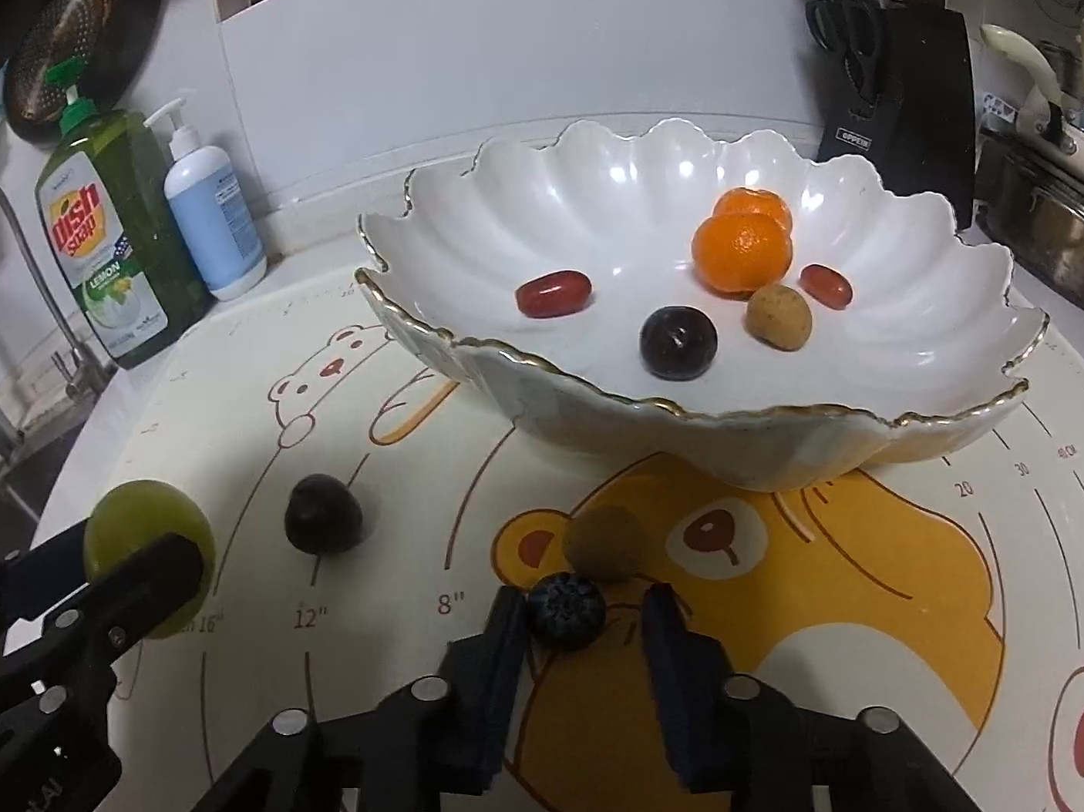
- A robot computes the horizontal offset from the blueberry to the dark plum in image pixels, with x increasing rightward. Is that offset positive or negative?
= negative
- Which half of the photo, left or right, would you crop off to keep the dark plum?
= right
